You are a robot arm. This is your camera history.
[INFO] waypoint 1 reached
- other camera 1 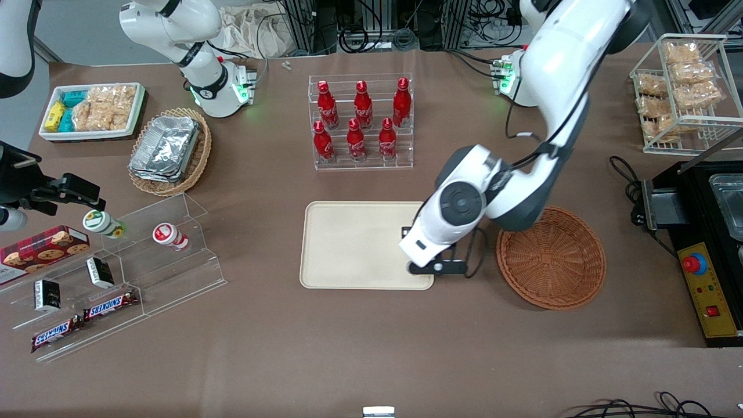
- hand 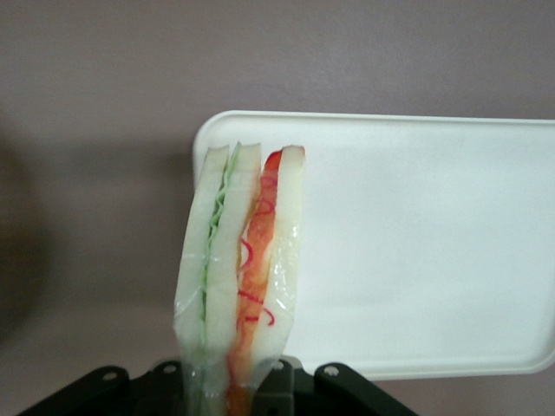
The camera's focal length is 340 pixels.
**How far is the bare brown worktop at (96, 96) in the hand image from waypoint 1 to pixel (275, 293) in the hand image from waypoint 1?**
Just about 238 mm.

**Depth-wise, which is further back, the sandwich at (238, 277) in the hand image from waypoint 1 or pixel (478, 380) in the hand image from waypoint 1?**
The farther one is pixel (478, 380) in the hand image from waypoint 1.

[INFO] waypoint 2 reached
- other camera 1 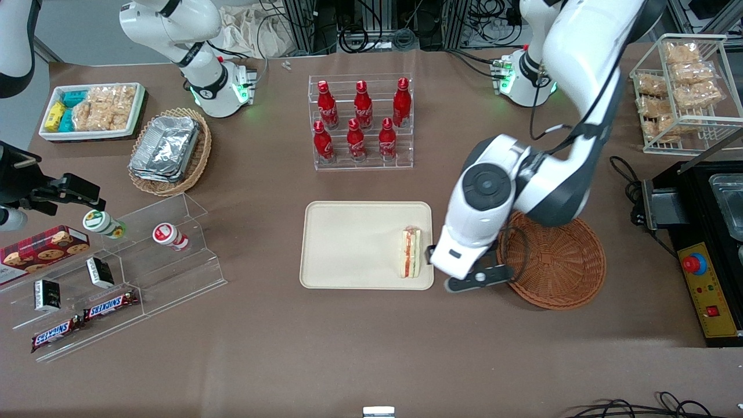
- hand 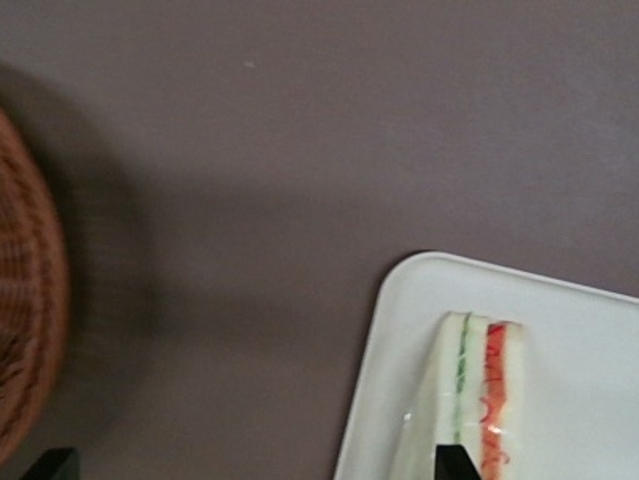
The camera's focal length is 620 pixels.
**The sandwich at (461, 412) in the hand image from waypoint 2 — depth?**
Looks like 351 mm.

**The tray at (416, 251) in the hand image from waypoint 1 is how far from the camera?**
Somewhere near 318 mm.

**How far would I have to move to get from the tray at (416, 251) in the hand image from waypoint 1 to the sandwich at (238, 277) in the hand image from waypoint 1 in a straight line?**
I'd say 251 mm.

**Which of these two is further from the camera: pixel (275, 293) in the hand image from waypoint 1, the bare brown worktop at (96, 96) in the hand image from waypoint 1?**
The bare brown worktop at (96, 96) in the hand image from waypoint 1 is the more distant one.

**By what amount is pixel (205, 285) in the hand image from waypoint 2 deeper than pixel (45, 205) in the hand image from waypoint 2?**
58 mm behind.

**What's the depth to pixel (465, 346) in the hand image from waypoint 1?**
355 mm or so.

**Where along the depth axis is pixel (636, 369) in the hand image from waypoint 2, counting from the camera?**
Somewhere near 380 mm.

